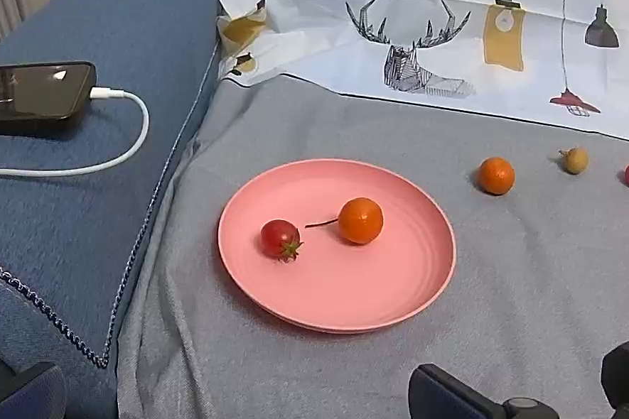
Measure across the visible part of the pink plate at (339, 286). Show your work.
True size ≈ 19.9 cm
Edge pixels: (219, 246), (455, 246)
Apparent size = 455 − 219 = 236 px
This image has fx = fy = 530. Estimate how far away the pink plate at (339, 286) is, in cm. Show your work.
Depth = focal length × true size / apparent size = 530 × 19.9 / 236 = 44.7 cm
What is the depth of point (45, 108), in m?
0.330
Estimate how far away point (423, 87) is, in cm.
64.3
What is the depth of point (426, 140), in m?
0.568
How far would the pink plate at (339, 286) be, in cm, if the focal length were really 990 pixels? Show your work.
Depth = focal length × true size / apparent size = 990 × 19.9 / 236 = 83.5 cm
